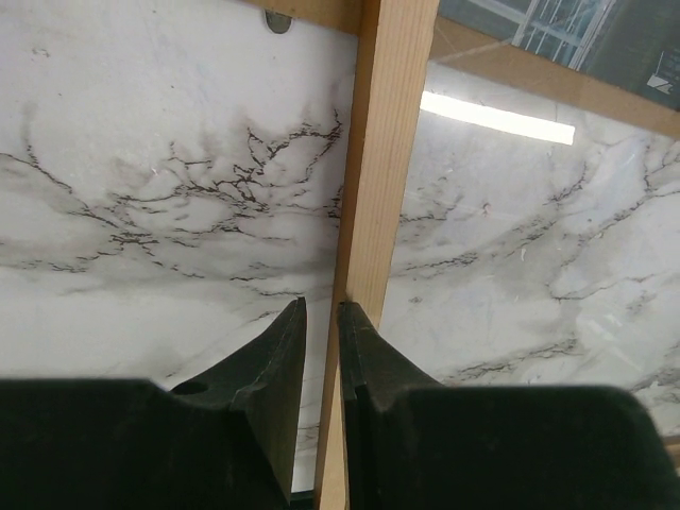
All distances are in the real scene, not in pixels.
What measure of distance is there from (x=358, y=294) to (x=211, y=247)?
57 millimetres

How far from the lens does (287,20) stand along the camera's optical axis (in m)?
0.117

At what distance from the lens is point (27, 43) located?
0.111 m

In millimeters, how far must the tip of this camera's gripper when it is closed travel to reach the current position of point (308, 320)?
35

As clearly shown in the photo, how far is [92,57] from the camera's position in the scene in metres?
0.115

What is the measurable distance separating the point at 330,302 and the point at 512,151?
0.305ft

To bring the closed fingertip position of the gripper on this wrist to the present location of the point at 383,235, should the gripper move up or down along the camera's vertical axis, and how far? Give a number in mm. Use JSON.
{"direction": "up", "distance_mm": 27}

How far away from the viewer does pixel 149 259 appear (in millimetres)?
152

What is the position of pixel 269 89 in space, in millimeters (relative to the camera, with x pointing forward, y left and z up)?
(128, 23, 53)

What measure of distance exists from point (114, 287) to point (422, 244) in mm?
121

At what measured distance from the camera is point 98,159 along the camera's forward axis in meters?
0.130

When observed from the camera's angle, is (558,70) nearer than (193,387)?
No

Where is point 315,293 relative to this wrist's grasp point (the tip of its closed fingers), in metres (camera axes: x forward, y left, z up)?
(0.025, 0.005, 0.005)

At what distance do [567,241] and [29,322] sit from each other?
224mm

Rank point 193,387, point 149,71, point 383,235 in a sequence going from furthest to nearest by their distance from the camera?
point 383,235 > point 149,71 > point 193,387

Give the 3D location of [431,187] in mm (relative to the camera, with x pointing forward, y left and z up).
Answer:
(156, -33, 27)

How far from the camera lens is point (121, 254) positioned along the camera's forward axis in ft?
0.489

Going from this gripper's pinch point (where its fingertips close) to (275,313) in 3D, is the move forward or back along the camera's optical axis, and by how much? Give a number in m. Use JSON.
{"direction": "forward", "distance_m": 0.027}

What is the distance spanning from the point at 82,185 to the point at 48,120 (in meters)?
0.021

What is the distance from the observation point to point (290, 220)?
0.154 meters

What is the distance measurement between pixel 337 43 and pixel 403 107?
0.095 ft

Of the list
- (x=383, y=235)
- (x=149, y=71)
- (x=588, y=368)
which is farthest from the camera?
(x=588, y=368)

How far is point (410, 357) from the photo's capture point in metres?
0.206

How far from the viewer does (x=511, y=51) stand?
0.431 ft

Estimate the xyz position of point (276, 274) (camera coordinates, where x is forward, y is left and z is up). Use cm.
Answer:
(16.6, 2.6, -0.6)

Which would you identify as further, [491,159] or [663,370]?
[663,370]

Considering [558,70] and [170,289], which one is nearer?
[558,70]
